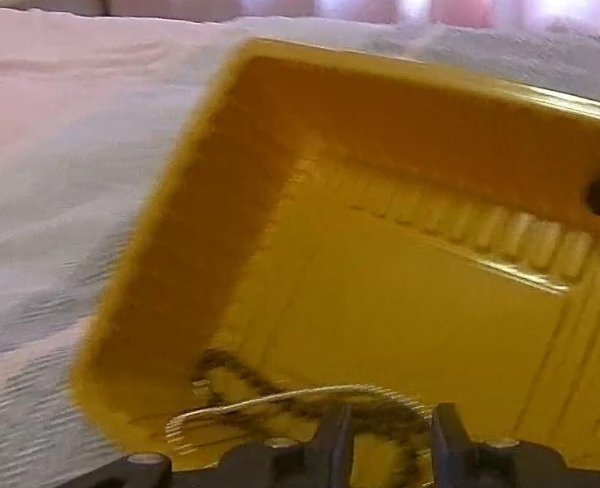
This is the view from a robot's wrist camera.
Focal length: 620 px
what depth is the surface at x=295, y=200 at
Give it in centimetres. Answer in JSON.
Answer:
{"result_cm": 32.5}
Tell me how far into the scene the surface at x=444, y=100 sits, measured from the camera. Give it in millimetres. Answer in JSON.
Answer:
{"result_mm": 245}
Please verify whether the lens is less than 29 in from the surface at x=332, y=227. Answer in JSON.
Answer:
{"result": true}
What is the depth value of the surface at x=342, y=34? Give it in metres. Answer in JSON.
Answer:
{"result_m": 0.675}
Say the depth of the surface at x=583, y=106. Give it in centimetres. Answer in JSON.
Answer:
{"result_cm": 20.3}
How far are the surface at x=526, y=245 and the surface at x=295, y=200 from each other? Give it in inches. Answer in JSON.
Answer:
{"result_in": 4.9}
